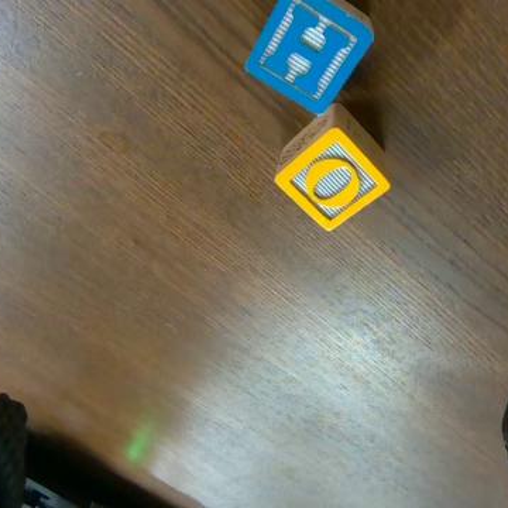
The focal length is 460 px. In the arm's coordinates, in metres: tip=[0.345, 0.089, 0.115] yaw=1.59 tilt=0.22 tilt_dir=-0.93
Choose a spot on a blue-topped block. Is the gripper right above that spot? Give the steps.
Blue-topped block: pixel (316, 37)
Going straight down, the gripper lands at: (293, 210)
Error right in the picture ≈ 0.004 m
Error up in the picture ≈ 0.060 m
Picture right, in the arm's axes = (cos(yaw), sin(yaw)) = (cos(1.59), sin(1.59)) = (-0.019, 1.000)
Picture up, in the arm's axes = (-sin(yaw), cos(yaw)) = (-1.000, -0.019)
Move = error right × picture right + error up × picture up = 0.004 × (-0.019, 1.000) + 0.060 × (-1.000, -0.019) = (-0.060, 0.003) m
New position = tip + move = (0.345, 0.089) + (-0.060, 0.003) = (0.285, 0.092) m
Length of the move = √((-0.060)² + 0.003²) = 0.060 m
Lined up (within 0.02 m)? 0.060 ≥ 0.02, so no
